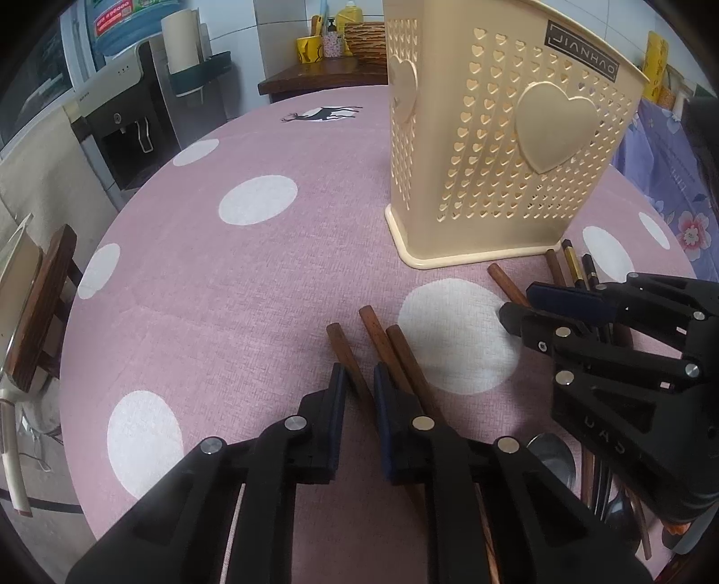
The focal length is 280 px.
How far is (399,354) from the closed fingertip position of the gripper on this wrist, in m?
0.021

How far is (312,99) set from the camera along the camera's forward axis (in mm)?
359

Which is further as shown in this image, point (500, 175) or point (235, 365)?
point (235, 365)

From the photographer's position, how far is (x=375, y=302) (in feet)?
0.497

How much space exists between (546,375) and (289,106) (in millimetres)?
468

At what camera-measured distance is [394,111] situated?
0.391 feet

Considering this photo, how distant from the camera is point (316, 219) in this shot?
0.190 meters

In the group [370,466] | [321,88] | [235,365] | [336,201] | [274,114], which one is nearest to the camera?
[370,466]

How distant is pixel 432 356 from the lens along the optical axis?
0.438 ft

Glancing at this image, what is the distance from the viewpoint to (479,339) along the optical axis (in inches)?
5.40

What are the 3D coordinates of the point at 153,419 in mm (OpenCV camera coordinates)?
(-118, 68, 114)

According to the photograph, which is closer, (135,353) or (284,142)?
(135,353)

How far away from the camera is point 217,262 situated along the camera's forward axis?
0.172 m

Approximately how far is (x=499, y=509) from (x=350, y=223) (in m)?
0.180

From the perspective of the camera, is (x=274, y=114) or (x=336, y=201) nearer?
(x=336, y=201)

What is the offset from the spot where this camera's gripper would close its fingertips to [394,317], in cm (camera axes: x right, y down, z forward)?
(1.8, -2.6, 1.5)

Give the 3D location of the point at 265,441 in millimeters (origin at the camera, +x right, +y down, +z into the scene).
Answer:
(-26, 39, 67)

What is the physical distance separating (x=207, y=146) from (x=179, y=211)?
0.489 ft

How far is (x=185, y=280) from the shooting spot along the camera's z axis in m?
0.166

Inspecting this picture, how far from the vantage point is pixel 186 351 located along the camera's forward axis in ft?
0.450

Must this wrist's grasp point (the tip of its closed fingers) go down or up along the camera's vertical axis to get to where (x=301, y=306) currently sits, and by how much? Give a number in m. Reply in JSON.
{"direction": "up", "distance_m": 0.032}

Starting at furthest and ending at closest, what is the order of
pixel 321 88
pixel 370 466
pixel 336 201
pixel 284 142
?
pixel 321 88 → pixel 284 142 → pixel 336 201 → pixel 370 466

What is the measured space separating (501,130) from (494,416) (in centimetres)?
13.0

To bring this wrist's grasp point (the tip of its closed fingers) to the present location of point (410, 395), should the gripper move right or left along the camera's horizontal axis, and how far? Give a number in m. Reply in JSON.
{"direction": "right", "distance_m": 0.018}

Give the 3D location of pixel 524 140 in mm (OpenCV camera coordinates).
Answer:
(72, -71, 90)

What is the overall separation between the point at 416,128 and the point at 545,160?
67 mm

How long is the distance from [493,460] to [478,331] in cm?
8.8
